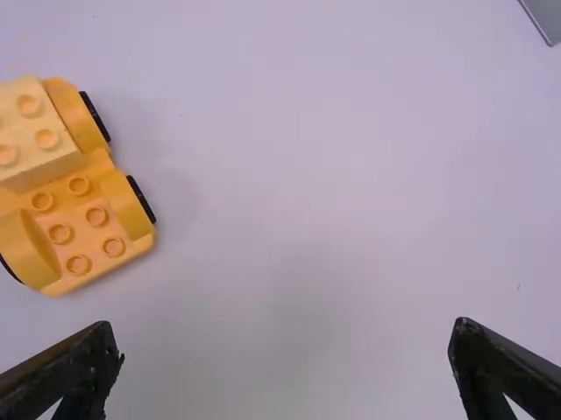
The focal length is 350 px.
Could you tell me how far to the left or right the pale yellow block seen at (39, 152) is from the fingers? Left by 9.8 centimeters.
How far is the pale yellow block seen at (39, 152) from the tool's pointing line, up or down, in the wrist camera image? Up by 3.5 centimeters.
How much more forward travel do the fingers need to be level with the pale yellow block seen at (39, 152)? Around 6.4 centimeters.
